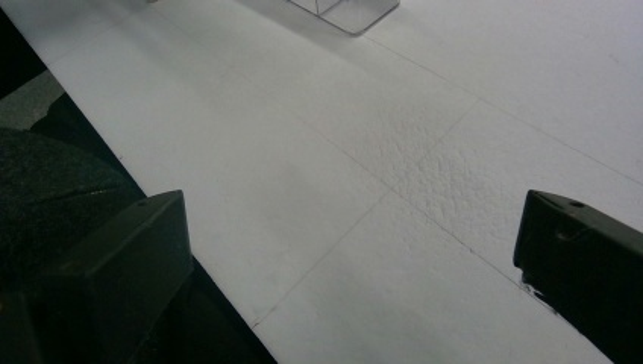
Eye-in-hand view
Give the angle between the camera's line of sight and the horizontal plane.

61 deg

